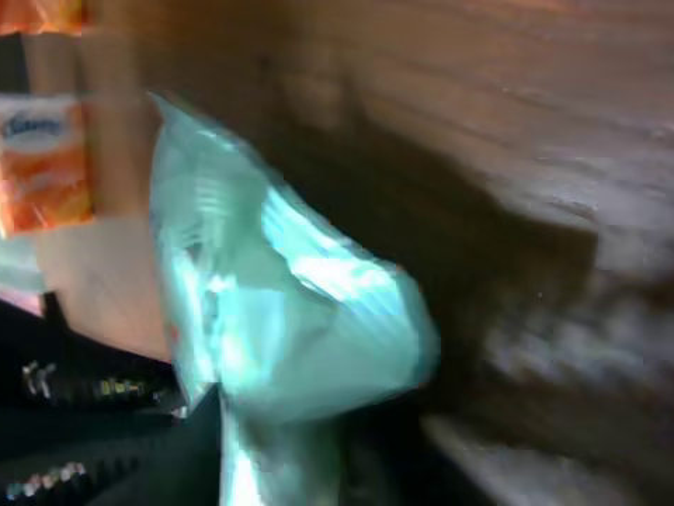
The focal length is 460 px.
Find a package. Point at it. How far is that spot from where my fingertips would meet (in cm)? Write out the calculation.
Where the fingertips would meet: at (278, 418), depth ≈ 9.5 cm
Package: at (28, 127), depth ≈ 23.3 cm
Ahead = object depth - fingertip depth = 23.3 - 9.5 = 13.8 cm
Right of the fingertips ≈ -12.9 cm
Down from the fingertips ≈ -9.9 cm
Distance = √(ahead² + right² + down²) = √(13.8² + (-12.9)² + (-9.9)²) = 21.3 cm
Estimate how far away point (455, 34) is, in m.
0.06
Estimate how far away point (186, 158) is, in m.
0.12
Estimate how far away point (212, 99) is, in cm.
12.2
